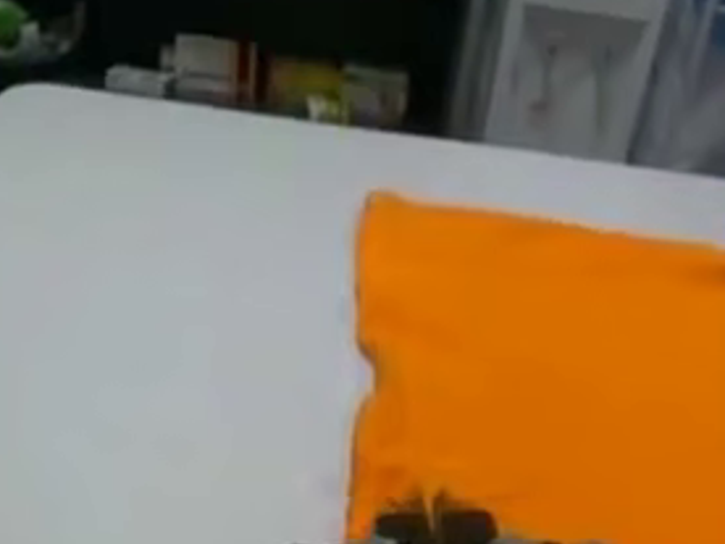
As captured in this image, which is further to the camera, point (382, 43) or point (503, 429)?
point (382, 43)

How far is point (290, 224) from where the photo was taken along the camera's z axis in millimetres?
553

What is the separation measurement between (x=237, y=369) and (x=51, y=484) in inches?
4.18

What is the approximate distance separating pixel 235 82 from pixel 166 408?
1.664 meters

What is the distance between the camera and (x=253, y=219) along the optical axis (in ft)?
1.819

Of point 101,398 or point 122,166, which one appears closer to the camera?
point 101,398

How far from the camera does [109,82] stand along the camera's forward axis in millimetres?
1852

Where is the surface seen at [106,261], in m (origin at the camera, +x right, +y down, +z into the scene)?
(-0.141, -0.005, 0.480)

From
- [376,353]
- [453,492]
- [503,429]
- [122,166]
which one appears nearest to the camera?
[453,492]

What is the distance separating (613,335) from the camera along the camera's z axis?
47.2 cm

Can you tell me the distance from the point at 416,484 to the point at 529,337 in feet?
0.474

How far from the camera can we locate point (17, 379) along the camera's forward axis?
14.71 inches

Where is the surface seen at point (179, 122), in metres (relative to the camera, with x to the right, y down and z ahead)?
(-0.146, -0.119, 0.703)

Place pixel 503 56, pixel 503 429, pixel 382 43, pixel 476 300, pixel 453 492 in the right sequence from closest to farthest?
pixel 453 492, pixel 503 429, pixel 476 300, pixel 503 56, pixel 382 43

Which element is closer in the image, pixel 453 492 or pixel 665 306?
pixel 453 492

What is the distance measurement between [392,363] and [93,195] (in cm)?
25.1

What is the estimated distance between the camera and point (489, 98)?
1.701 metres

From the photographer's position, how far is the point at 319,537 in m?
0.311

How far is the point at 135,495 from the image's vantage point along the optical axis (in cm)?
32.0

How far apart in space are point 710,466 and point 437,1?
1.739 meters

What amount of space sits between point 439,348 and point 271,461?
123 millimetres

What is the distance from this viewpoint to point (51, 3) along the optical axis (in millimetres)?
2002

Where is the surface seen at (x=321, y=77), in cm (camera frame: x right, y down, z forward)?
(-8.9, -42.8, 194.5)
